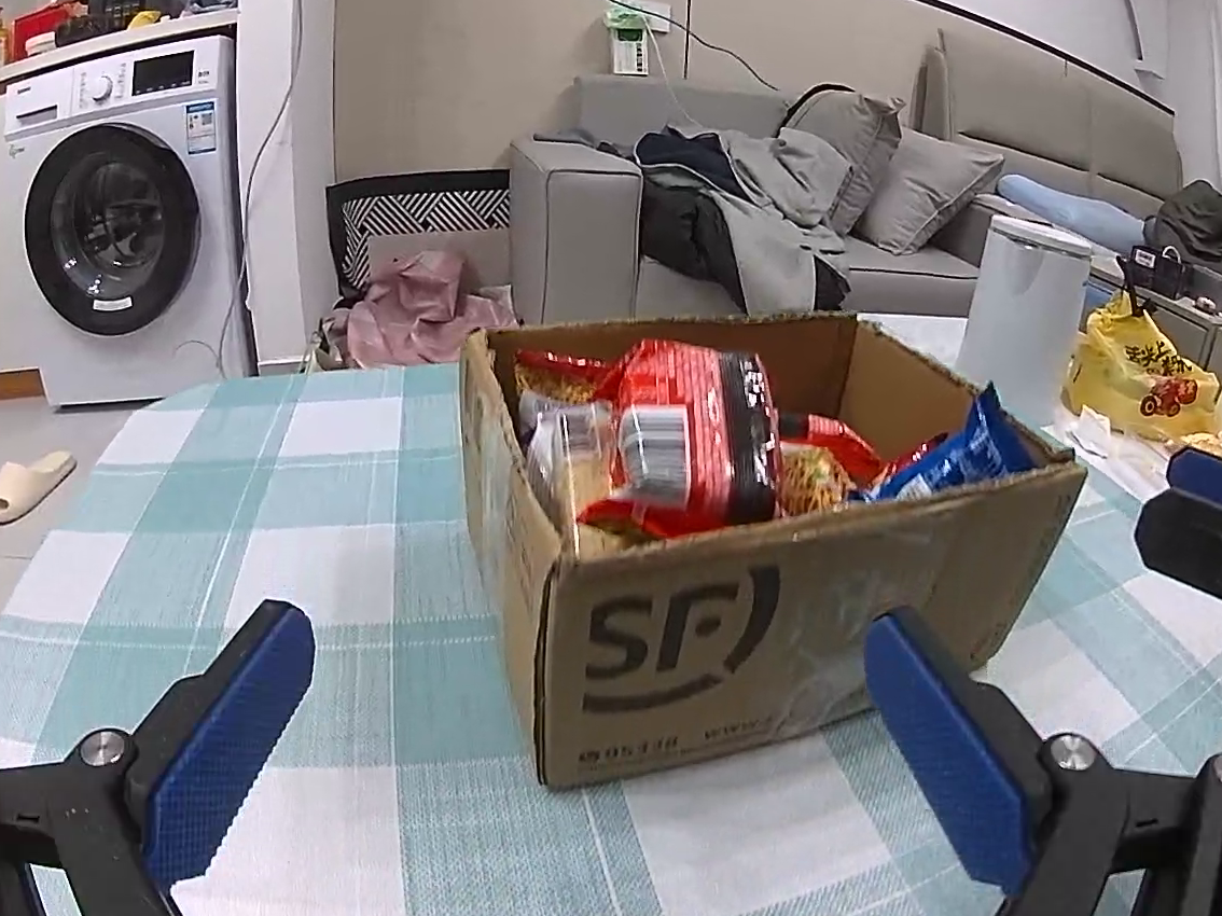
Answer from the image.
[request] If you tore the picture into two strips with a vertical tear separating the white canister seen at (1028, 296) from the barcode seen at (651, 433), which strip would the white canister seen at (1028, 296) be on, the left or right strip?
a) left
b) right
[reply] b
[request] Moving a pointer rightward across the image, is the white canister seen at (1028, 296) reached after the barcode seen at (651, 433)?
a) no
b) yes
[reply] b
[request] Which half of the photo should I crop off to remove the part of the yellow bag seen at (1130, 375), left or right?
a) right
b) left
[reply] a
